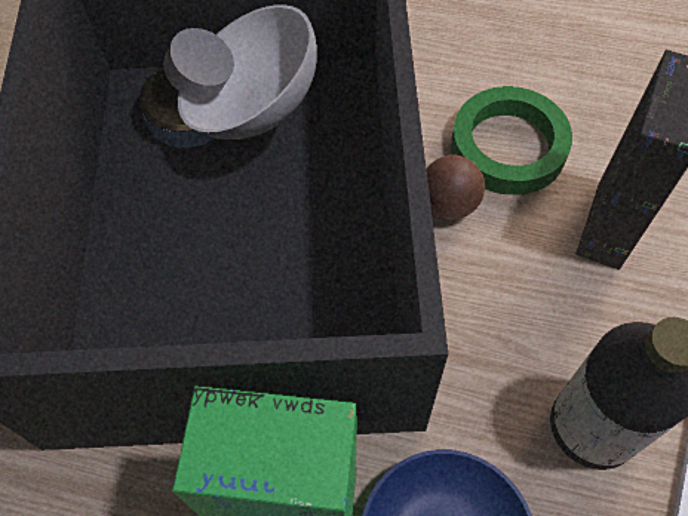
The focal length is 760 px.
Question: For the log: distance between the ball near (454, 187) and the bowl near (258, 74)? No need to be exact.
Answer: Looks like 22 cm.

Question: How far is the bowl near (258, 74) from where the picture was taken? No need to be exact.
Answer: About 71 cm from the camera.

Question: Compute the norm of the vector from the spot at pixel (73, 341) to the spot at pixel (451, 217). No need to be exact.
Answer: It comes to 34 cm.

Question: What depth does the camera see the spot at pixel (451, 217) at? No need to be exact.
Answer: 66 cm, roughly.

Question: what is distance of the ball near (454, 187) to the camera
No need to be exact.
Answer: The depth is 64 cm.

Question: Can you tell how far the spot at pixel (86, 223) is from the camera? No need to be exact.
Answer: Around 68 cm.

